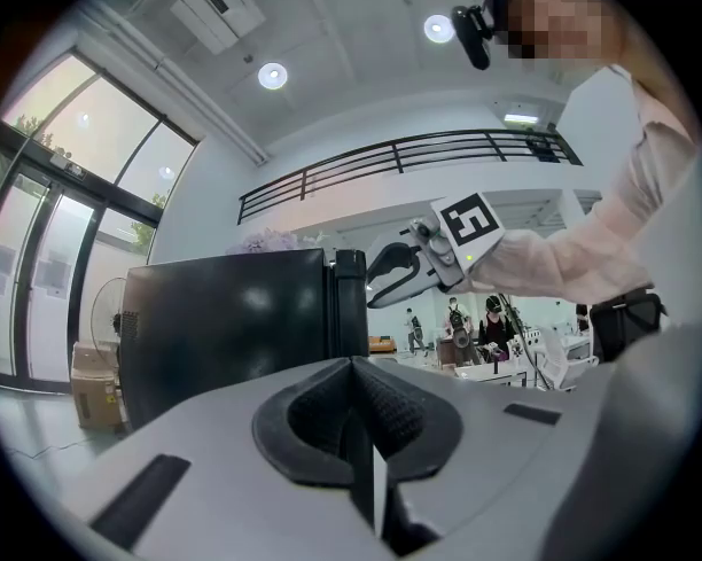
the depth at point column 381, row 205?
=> about 1.9m
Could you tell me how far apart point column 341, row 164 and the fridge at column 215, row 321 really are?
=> about 3.0m
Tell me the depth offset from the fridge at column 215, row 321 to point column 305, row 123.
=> about 2.6m
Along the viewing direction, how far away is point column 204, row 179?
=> about 2.3m
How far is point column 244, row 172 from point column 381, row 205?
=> about 3.4m
